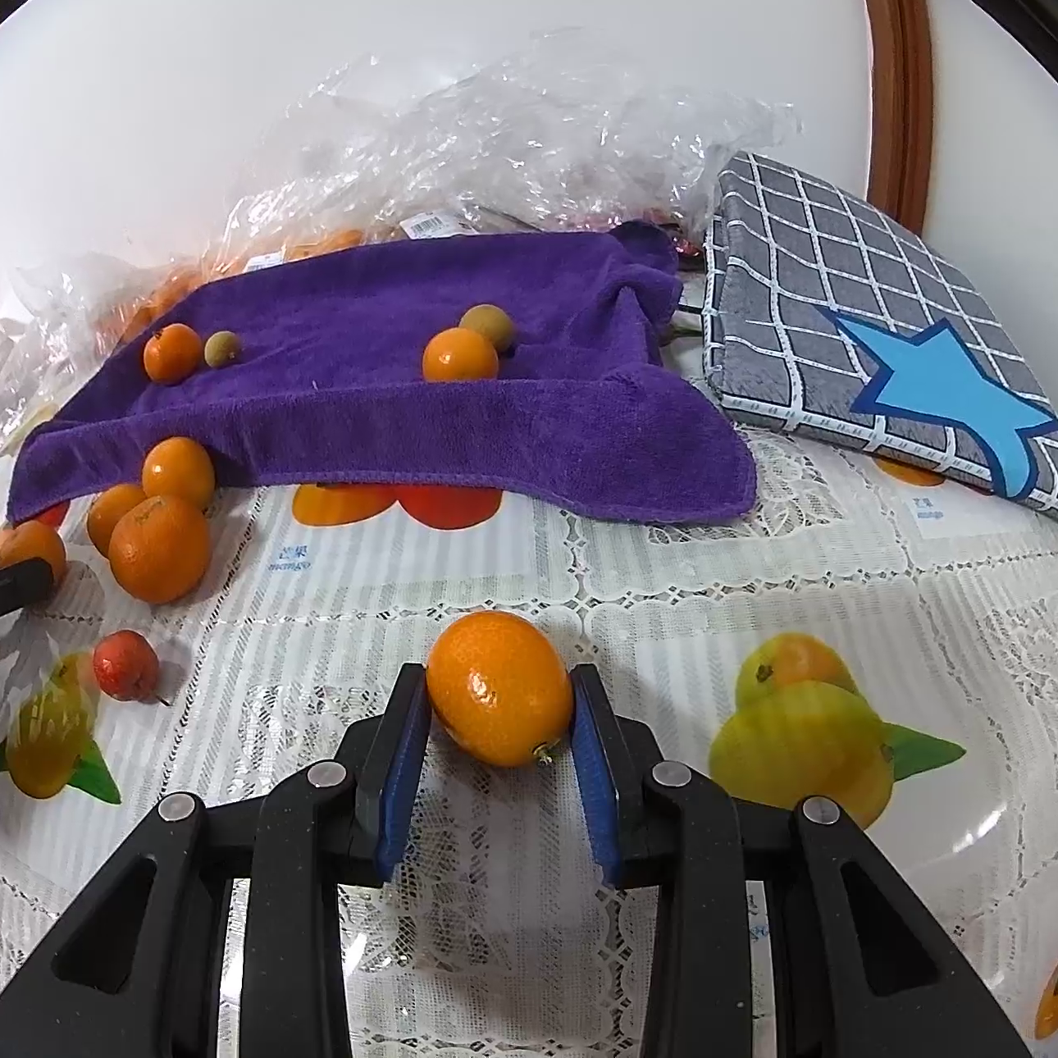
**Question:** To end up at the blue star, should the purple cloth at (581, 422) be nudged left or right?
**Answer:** right

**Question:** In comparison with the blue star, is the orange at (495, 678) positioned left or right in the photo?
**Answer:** left

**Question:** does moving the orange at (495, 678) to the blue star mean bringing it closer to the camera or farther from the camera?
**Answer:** farther

